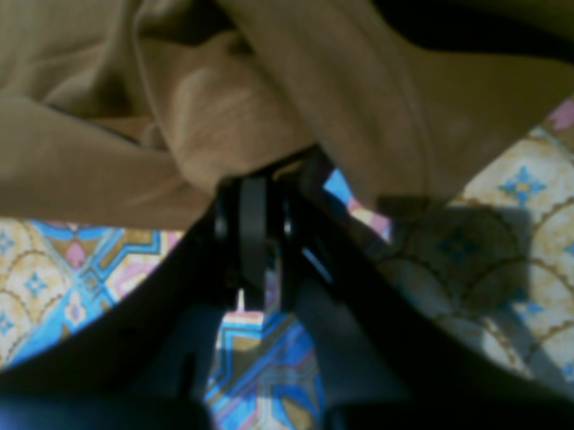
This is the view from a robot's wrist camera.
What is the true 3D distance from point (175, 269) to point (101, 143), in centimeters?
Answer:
9.2 centimeters
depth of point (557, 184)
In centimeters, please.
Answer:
12.2 centimeters
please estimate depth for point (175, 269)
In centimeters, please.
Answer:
7.2 centimeters
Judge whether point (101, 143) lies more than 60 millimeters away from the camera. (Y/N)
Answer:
Y
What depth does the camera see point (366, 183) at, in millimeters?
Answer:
115 millimeters
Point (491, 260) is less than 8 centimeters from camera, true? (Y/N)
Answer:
N
